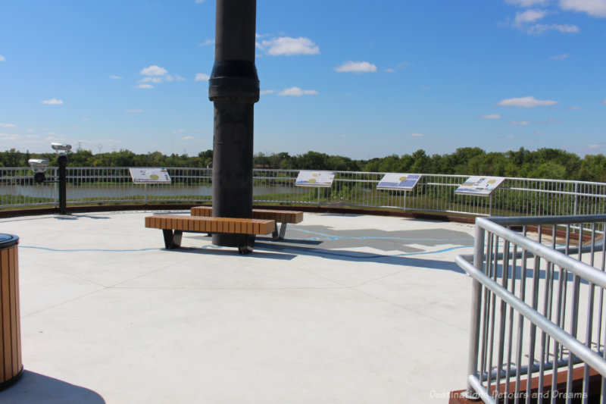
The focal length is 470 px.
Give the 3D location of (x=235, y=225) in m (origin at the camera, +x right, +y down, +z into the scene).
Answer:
(-1.19, 0.42, 8.30)

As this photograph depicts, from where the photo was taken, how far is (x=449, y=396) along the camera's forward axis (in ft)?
10.7

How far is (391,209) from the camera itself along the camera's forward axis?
1702 cm

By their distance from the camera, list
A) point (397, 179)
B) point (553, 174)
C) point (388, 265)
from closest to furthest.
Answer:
point (388, 265) < point (397, 179) < point (553, 174)

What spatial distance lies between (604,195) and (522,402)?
32.2 feet

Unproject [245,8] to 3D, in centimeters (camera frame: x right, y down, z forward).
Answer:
(-108, -360, 875)

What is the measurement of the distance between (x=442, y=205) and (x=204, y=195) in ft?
27.2

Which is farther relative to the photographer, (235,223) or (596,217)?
(235,223)

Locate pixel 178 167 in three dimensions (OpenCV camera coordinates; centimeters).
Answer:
(-439, -120, 1650)

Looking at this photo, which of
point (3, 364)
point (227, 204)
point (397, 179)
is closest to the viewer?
point (3, 364)

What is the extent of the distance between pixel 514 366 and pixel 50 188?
14682 mm

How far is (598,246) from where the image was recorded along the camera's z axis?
3.88 metres

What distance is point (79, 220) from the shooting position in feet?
41.6

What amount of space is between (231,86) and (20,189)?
9.21 meters

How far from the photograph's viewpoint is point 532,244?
7.61 feet

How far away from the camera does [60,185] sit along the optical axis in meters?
13.9

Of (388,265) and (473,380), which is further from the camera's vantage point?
(388,265)

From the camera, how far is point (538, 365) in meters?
3.13

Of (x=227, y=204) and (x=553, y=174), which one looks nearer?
(x=227, y=204)

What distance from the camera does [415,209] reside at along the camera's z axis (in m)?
15.3

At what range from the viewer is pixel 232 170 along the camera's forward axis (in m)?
9.05

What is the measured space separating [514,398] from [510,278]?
4.29 meters

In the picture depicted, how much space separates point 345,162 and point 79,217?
54.5m
